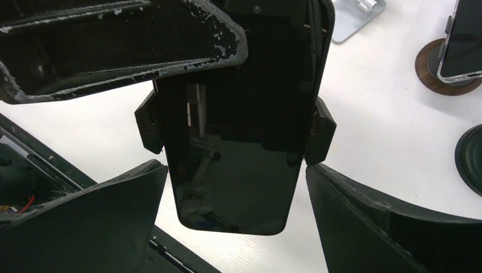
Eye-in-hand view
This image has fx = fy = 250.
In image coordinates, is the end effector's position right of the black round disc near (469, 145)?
no
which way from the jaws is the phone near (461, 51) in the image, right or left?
right
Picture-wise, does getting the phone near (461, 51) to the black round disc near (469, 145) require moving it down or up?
down
